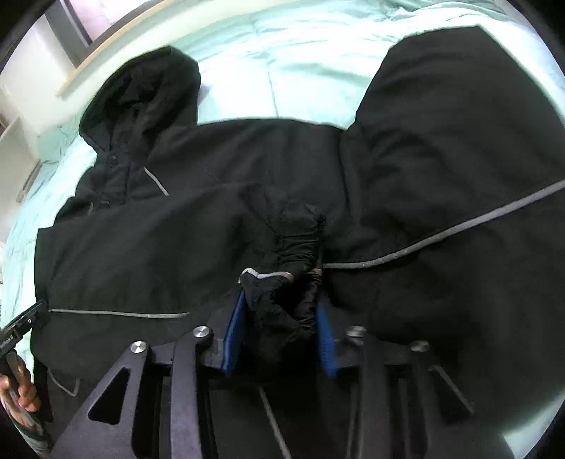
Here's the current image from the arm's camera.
1. Checking: how far is the surface at (x=198, y=168) from my camera right now?
about 18.5 centimeters
2. Which of these is closer to the viewer: the surface at (x=170, y=129) or the bunched sleeve cuff?
the bunched sleeve cuff
